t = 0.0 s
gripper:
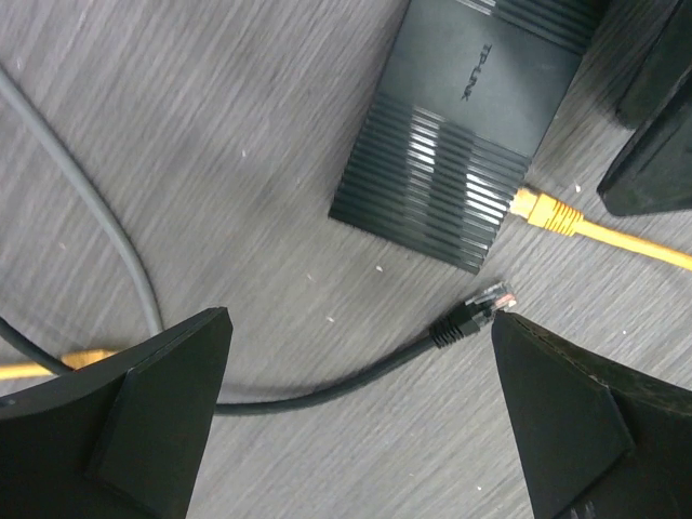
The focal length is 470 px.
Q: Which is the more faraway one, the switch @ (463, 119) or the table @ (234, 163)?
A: The table.
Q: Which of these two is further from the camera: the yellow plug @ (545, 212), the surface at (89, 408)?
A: The yellow plug @ (545, 212).
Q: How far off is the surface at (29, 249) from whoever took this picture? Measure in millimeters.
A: 223 millimetres.
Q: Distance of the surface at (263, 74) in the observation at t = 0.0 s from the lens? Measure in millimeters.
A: 194 millimetres.
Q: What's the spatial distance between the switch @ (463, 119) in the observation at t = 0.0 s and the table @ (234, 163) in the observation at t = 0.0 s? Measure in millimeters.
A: 99 millimetres.
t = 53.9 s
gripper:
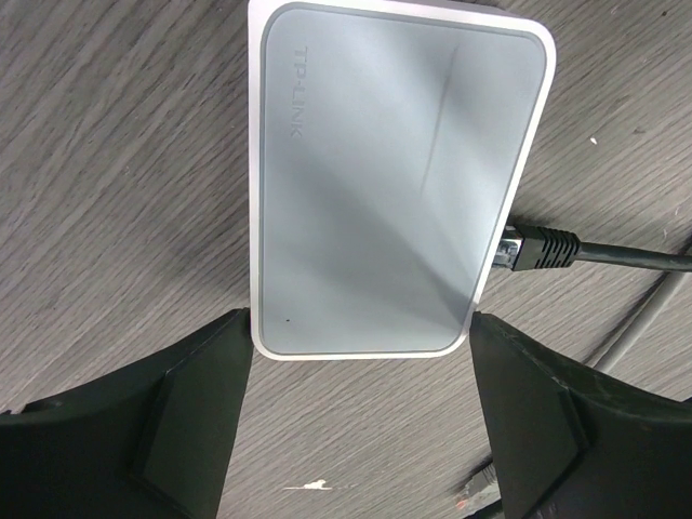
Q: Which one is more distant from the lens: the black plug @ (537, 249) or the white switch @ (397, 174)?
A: The black plug.
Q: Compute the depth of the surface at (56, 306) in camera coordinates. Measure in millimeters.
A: 153 millimetres.
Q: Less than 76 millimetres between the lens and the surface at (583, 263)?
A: Nope.
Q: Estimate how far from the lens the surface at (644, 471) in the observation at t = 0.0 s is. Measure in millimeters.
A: 67 millimetres.
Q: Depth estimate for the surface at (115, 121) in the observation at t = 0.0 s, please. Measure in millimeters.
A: 203 millimetres.
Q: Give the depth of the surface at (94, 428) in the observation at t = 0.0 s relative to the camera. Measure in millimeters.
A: 78 millimetres.
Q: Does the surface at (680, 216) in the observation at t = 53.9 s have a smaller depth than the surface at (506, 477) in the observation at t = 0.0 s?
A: Yep.
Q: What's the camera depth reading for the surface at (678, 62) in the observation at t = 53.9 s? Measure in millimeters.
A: 130 millimetres.
